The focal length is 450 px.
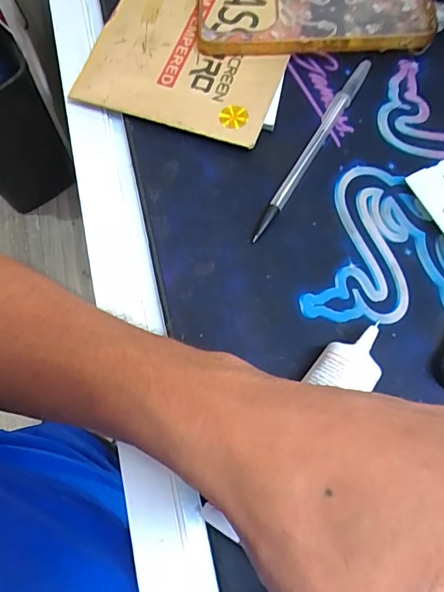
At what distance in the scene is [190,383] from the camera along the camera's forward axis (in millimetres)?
173

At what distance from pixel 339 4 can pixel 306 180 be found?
0.486 ft

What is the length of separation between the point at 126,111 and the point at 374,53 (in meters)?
0.181

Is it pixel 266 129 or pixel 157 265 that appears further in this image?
pixel 266 129

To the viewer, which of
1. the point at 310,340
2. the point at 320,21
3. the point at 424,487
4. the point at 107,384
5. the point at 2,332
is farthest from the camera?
the point at 320,21

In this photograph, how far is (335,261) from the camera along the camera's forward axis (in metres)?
0.282

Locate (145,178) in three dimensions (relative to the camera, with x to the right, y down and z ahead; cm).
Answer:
(-5.1, -7.8, 29.8)

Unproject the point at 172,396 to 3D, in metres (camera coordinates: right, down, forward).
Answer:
(-0.019, 0.038, 0.168)

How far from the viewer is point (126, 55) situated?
0.325 m

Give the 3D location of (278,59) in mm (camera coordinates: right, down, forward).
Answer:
(39, -167, 322)

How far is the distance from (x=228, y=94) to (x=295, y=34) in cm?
6.9

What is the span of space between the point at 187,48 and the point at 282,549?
1.049 ft

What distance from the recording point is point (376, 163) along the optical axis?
308mm

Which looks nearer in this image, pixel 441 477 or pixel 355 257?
pixel 441 477

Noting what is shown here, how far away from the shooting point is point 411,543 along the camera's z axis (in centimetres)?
12.5

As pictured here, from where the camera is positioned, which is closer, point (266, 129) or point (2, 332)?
point (2, 332)

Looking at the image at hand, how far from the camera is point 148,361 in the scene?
18.1 centimetres

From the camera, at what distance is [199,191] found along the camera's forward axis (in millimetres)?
297

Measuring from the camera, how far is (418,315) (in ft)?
0.891

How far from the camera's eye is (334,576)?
12.8 cm

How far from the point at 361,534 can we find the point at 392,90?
299mm

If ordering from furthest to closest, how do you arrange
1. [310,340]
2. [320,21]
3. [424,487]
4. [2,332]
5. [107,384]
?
[320,21] → [310,340] → [2,332] → [107,384] → [424,487]

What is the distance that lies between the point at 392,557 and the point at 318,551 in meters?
0.020
